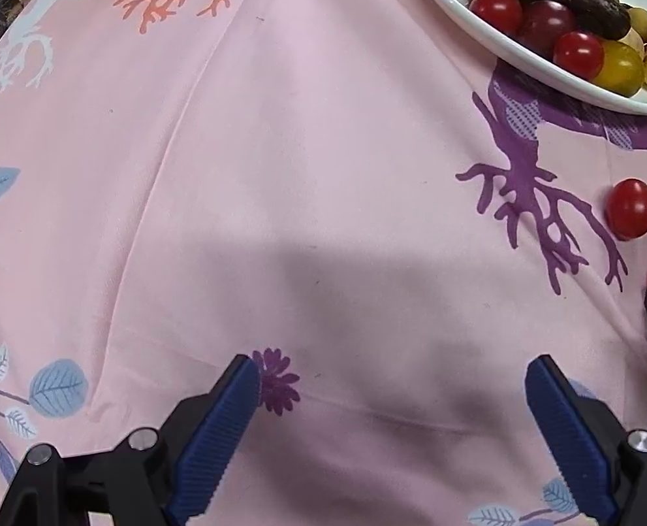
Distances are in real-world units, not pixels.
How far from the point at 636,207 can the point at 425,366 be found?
0.136 m

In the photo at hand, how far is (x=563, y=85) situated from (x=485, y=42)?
0.051 metres

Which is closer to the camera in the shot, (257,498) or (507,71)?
(257,498)

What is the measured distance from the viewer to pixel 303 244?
17.9cm

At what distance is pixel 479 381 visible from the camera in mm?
161

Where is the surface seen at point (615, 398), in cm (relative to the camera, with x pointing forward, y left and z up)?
(15.4, -14.3, -7.1)

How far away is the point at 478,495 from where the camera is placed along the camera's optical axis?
0.479 feet

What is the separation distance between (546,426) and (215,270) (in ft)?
0.471

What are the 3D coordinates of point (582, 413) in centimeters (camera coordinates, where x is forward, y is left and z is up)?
(7.6, -6.0, -3.7)

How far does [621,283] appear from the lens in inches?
6.67

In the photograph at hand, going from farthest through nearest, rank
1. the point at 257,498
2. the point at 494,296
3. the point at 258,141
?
the point at 258,141 → the point at 494,296 → the point at 257,498

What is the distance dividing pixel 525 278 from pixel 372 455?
4.24 inches

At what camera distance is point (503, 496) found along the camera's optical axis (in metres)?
0.145

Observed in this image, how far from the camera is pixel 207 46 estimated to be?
210 mm

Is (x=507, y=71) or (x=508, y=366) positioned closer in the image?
(x=508, y=366)

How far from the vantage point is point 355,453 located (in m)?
0.154

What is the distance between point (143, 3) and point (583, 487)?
34.3 cm

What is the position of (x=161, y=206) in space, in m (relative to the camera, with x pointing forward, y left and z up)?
(0.184, 0.080, 0.027)

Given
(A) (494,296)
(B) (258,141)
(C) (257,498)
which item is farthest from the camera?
(B) (258,141)

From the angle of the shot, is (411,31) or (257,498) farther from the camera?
(411,31)

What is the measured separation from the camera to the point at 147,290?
173mm

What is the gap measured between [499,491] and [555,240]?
0.125 metres

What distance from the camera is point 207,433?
86 mm
